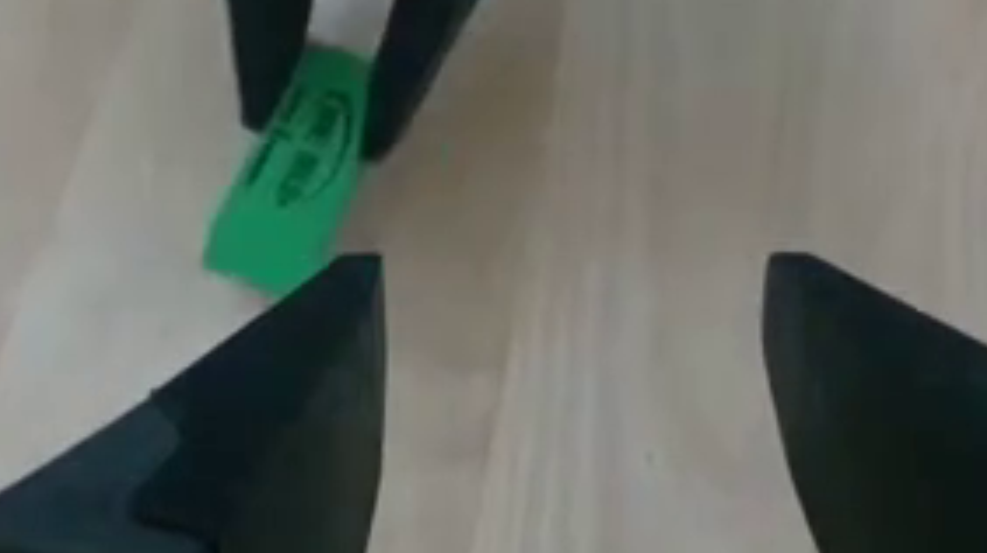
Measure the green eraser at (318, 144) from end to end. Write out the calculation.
Real size ≈ 4.6 cm
Edge pixels: (249, 284), (360, 61)
Size in the image = √((360 − 249)² + (284 − 61)²) = 249 px
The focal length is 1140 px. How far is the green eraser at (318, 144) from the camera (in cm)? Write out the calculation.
Depth = focal length × real size / size in the image = 1140 × 4.6 / 249 = 21.1 cm
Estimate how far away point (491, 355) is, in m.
0.21
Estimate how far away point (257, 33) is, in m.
0.20
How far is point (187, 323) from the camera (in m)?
0.21
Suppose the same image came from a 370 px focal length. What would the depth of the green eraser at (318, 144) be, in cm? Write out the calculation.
Depth = focal length × real size / size in the image = 370 × 4.6 / 249 = 6.8 cm
